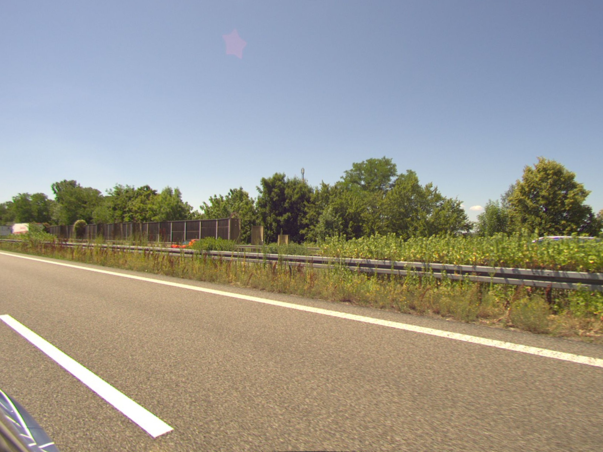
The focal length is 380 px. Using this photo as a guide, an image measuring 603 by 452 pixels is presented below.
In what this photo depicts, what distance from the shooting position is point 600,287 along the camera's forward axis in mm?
2090

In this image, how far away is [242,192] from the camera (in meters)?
58.6

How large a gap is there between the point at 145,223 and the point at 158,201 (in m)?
4.38

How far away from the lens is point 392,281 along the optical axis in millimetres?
8408

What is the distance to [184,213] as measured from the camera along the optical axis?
61.0 m

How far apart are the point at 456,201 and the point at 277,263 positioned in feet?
92.9

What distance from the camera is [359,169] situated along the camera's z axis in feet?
146

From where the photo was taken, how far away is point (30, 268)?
16.3 m

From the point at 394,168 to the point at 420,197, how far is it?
666cm

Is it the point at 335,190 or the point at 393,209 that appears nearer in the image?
the point at 393,209

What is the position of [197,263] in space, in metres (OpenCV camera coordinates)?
(-3.99, 1.42, 14.62)

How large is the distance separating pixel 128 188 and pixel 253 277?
77.3 m

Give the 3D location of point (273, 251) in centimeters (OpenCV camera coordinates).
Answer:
(-90, 78, 1199)

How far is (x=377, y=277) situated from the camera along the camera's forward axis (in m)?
9.34

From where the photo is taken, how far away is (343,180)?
1920 inches

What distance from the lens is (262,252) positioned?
1240cm

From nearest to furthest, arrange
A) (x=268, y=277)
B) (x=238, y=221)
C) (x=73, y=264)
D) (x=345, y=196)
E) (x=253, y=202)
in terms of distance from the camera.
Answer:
(x=268, y=277) → (x=73, y=264) → (x=345, y=196) → (x=238, y=221) → (x=253, y=202)

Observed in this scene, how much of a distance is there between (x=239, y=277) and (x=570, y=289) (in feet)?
32.5

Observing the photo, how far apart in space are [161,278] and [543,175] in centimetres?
2700

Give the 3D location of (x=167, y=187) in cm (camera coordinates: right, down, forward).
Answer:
(-2339, -661, 6682)

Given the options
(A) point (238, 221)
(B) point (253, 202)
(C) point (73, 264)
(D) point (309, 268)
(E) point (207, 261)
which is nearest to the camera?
(D) point (309, 268)

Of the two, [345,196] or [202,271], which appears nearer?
[202,271]

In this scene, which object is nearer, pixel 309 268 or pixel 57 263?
pixel 309 268
